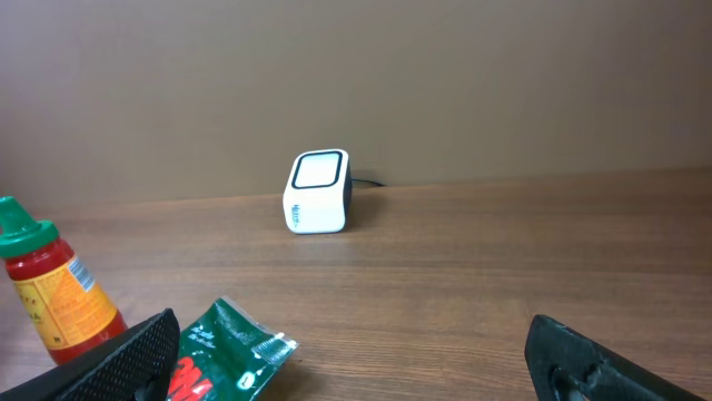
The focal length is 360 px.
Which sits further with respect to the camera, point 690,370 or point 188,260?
point 188,260

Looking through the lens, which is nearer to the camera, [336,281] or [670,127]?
[336,281]

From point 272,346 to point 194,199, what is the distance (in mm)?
516

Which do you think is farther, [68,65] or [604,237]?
[68,65]

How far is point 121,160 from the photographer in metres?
0.73

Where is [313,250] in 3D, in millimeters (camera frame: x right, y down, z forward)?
(-54, 69, 495)

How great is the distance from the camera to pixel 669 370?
0.875 ft

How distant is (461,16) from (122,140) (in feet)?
2.15

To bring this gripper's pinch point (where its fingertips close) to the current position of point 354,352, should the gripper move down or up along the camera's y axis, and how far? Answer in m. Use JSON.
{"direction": "down", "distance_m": 0.104}

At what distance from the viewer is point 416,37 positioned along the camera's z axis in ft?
1.74

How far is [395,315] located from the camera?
0.36 metres

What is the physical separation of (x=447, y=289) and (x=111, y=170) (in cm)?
72.2

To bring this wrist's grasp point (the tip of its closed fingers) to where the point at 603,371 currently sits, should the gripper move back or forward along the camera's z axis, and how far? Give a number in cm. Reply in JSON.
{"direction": "back", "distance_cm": 2.8}

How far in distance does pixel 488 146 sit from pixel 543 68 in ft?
0.44

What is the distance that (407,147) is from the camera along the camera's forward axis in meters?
0.61

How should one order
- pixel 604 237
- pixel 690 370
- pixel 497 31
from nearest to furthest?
1. pixel 690 370
2. pixel 604 237
3. pixel 497 31

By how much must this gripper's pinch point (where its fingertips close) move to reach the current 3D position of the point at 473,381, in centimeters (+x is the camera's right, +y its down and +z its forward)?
(9.6, 10.9, 18.8)

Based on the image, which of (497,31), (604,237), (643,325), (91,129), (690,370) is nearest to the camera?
(690,370)

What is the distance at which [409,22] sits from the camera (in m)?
0.52

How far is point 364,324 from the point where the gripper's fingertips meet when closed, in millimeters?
275

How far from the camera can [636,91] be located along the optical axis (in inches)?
20.11

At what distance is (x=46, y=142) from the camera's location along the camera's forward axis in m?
0.74

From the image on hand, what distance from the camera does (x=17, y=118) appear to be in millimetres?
730

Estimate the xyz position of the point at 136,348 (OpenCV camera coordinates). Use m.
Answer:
(-0.046, 0.032, 0.077)

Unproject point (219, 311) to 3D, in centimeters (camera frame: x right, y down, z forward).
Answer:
(-13.5, 11.4, 36.5)

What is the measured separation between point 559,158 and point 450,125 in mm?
182

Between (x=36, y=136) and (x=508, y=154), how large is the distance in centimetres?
92.6
